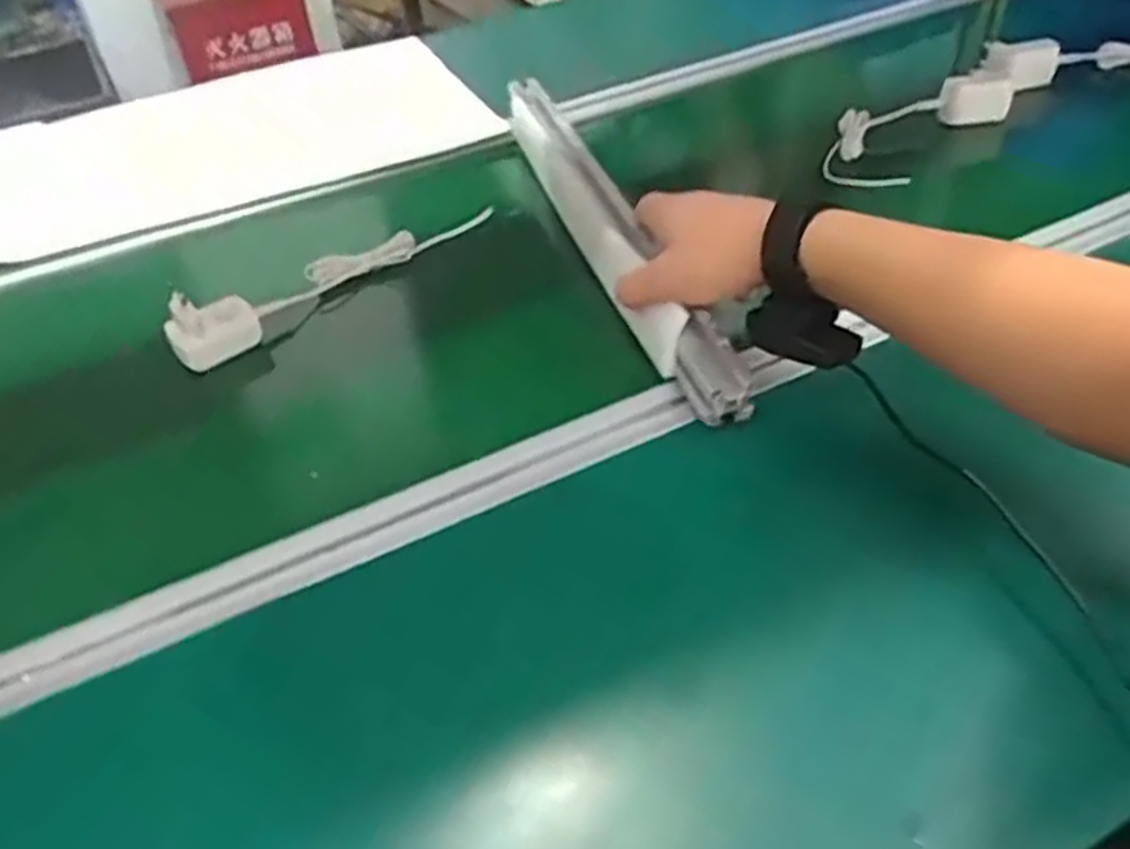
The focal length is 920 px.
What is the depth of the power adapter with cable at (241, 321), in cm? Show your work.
Edges: (168, 301), (493, 212)
True size: about 26.5 cm
Apparent size = sqrt((493 - 168)^2 + (301 - 212)^2) = 337 px
Depth = focal length * true size / apparent size = 920 * 26.5 / 337 = 72.3 cm
